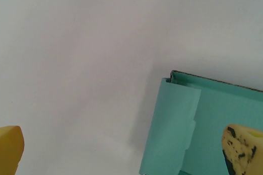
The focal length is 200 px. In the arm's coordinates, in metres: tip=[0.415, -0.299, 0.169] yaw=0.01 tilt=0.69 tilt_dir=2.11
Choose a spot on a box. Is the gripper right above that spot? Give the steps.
Box: pixel (222, 123)
Going straight down, the gripper lands at: (173, 106)
Gap right in the image ≈ 0.051 m
Gap up in the image ≈ -0.016 m
Image right, in the arm's axes = (cos(yaw), sin(yaw)) = (cos(0.01), sin(0.01)) = (1.000, 0.010)
Image up, in the arm's axes = (-sin(yaw), cos(yaw)) = (-0.010, 1.000)
Move = gap right * image right + gap up * image up = 0.051 * (1.000, 0.010) + (-0.016) * (-0.010, 1.000) = (0.051, -0.015) m
Target = tip + move = (0.415, -0.299) + (0.051, -0.015) = (0.466, -0.314) m
Length of the move = sqrt(0.051^2 + (-0.015)^2) = 0.053 m
Lined up (within 0.02 m)? 0.053 >= 0.02, so no
